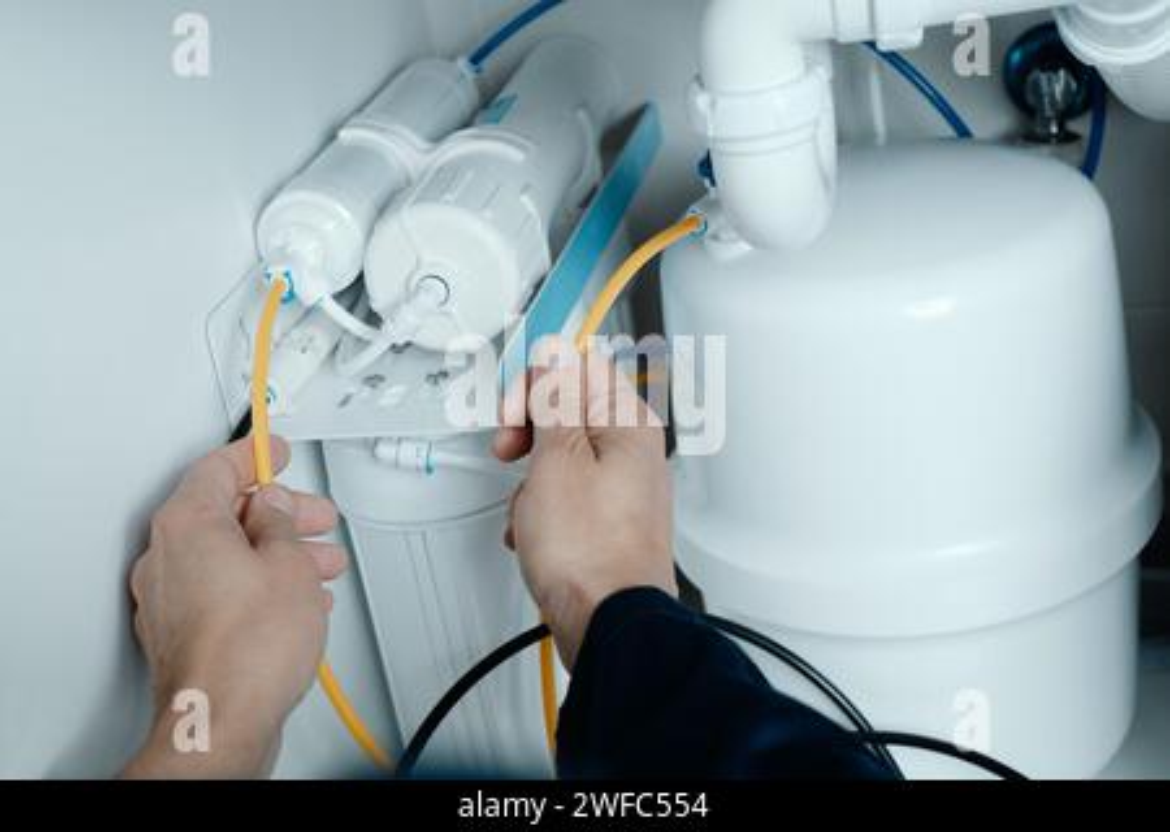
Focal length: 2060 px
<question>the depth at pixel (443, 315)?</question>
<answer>110.3 cm</answer>
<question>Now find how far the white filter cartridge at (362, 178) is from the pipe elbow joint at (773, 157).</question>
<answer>25.7 cm</answer>
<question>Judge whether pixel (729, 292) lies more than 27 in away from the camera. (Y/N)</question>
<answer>Y</answer>
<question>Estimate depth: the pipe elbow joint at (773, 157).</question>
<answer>99.5 cm</answer>
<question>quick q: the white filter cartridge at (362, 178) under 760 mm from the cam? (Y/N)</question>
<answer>N</answer>
